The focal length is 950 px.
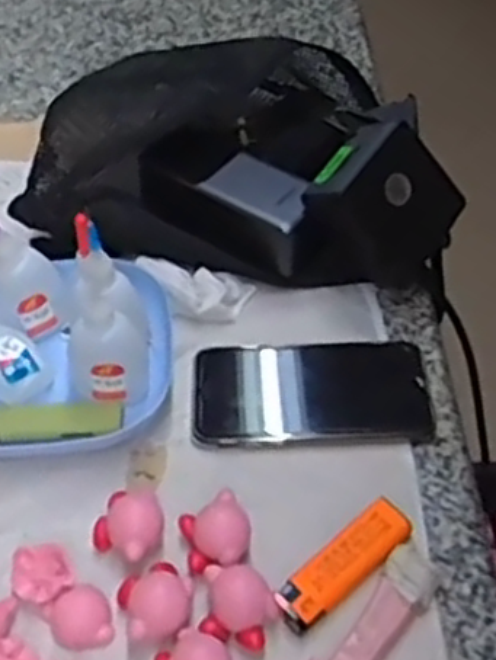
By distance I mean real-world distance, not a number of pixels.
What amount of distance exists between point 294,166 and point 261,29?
23.8 centimetres

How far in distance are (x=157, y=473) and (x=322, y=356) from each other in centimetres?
12.5

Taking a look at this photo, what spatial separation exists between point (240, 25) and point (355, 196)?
354 millimetres

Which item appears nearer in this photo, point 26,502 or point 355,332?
point 26,502

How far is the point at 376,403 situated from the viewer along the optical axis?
57.2 centimetres

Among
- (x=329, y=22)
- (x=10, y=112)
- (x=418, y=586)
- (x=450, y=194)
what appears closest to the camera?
(x=418, y=586)

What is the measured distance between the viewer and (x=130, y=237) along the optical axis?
614 mm

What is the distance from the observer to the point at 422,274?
2.024 feet

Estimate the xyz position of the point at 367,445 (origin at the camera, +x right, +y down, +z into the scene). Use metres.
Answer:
(0.067, 0.064, 0.549)

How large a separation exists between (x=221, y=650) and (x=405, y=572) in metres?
0.098

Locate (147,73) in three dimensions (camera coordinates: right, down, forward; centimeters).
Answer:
(-7.5, -19.1, 68.5)

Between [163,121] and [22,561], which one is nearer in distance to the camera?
[22,561]

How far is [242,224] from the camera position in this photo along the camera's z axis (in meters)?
0.608

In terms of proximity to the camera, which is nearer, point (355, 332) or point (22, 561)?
point (22, 561)

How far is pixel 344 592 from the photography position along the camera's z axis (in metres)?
0.487

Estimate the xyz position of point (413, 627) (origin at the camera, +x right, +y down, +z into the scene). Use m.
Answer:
(0.079, 0.140, 0.478)

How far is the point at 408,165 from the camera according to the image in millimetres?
577

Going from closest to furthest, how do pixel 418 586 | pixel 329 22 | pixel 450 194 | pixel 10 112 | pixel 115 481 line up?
pixel 418 586
pixel 115 481
pixel 450 194
pixel 10 112
pixel 329 22

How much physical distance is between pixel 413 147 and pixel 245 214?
4.52 inches

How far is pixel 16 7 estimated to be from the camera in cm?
87.5

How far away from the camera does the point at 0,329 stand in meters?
0.577

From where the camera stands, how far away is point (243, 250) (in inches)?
24.22

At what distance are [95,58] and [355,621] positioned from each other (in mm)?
540
